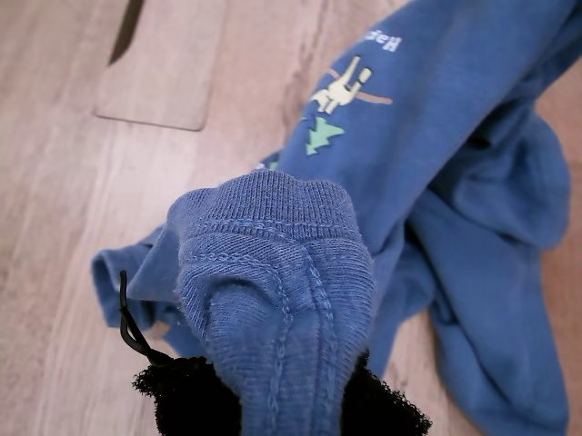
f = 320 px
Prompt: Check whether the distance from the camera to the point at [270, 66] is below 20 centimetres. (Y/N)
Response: N

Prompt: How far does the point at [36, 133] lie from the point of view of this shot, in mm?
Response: Around 249 millimetres.

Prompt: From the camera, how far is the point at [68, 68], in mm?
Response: I'd say 262 millimetres.

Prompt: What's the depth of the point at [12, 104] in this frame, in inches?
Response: Depth: 9.9 inches.

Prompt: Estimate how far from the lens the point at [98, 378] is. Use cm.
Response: I'd estimate 21.9 centimetres.

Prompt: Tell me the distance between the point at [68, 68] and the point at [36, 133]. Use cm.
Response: Around 6.2 centimetres.

